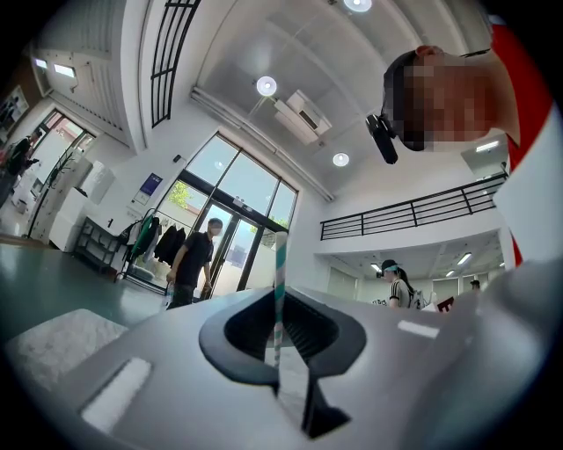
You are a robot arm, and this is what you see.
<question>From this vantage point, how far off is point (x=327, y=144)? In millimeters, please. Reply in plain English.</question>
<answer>The camera sees point (x=327, y=144) at a depth of 4347 mm.</answer>
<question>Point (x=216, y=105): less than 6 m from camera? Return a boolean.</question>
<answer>true</answer>
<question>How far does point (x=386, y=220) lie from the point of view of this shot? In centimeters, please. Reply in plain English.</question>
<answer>The camera sees point (x=386, y=220) at a depth of 320.3 cm.</answer>
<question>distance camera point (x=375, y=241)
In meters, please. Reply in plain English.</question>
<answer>Seen from the camera, point (x=375, y=241) lies at a depth of 3.189 m.</answer>
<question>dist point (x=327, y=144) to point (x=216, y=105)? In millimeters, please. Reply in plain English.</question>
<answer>The distance separating point (x=327, y=144) and point (x=216, y=105) is roughly 3871 mm.</answer>
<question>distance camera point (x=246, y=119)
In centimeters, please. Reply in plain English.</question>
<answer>Seen from the camera, point (x=246, y=119) lies at a depth of 316.0 cm.</answer>
